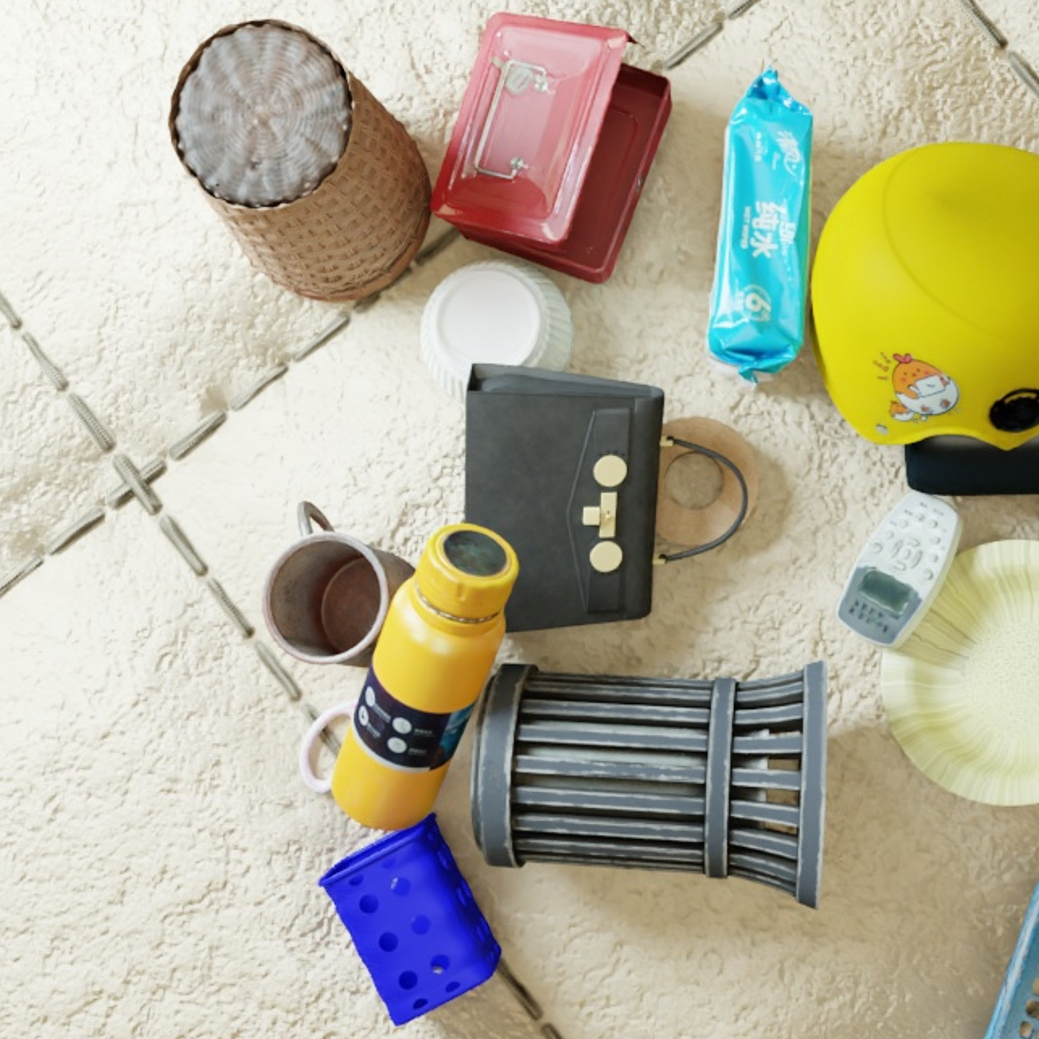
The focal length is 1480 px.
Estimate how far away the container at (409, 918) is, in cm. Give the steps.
Edge pixels: (373, 841), (453, 1000)
Real size: about 12.6 cm
Size in pixels = sqrt((453 - 373)^2 + (1000 - 841)^2) = 178 px
Depth = focal length * real size / size in pixels = 1480 * 12.6 / 178 = 104.8 cm
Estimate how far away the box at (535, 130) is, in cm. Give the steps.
Edge pixels: (591, 24), (514, 255)
Real size: about 17.5 cm
Size in pixels = sqrt((591 - 514)^2 + (255 - 24)^2) = 243 px
Depth = focal length * real size / size in pixels = 1480 * 17.5 / 243 = 106.6 cm
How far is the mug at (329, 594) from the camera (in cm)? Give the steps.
Edge pixels: (357, 539), (298, 659)
Real size: about 9.5 cm
Size in pixels = sqrt((357 - 298)^2 + (659 - 539)^2) = 134 px
Depth = focal length * real size / size in pixels = 1480 * 9.5 / 134 = 104.9 cm
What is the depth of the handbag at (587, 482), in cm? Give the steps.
Edge pixels: (465, 489), (744, 489)
Real size: about 19.5 cm
Size in pixels = 744 - 465 = 279 px
Depth = focal length * real size / size in pixels = 1480 * 19.5 / 279 = 103.4 cm
